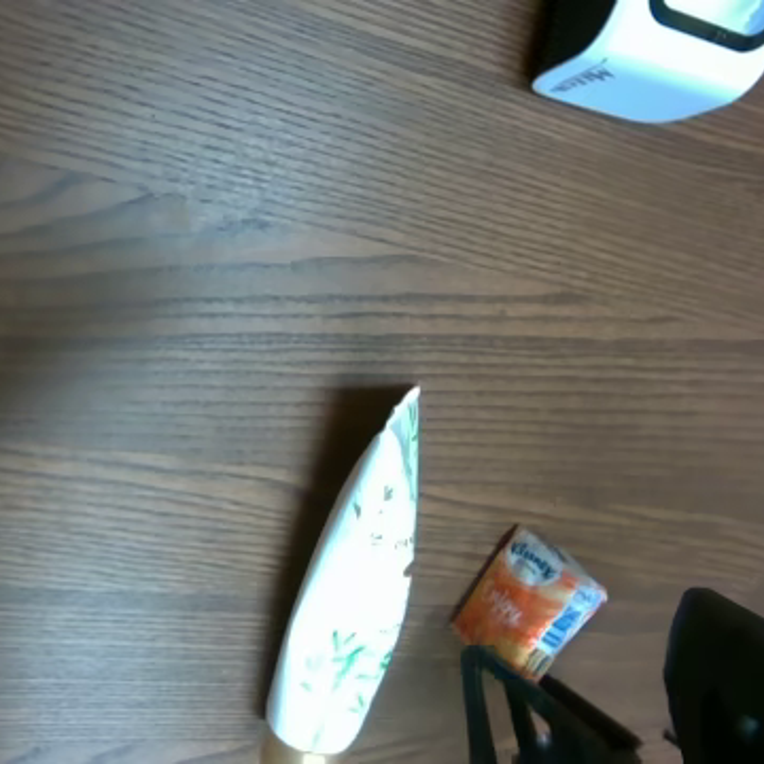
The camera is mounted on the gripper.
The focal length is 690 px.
end-effector offset to the white scanner (inches):
6.0 to the right, then 2.7 up, then 9.8 forward
the packet left-right relation to gripper:
right
approach-axis distance from the jaw tips to the packet (inches):
8.4
